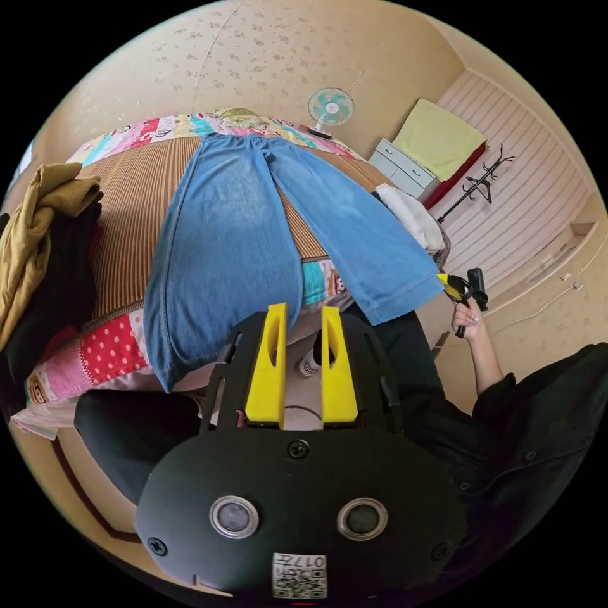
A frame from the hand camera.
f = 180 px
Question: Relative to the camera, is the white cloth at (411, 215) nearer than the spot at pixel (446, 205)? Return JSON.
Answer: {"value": true}

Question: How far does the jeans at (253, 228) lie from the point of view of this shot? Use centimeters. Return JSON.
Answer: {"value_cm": 35.0}

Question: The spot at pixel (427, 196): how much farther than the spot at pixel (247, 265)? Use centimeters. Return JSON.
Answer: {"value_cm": 144.0}

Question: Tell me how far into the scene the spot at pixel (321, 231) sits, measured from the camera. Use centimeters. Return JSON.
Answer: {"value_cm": 43.0}

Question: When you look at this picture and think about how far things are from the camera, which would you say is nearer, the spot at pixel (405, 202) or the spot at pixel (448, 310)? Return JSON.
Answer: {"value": "spot at pixel (405, 202)"}

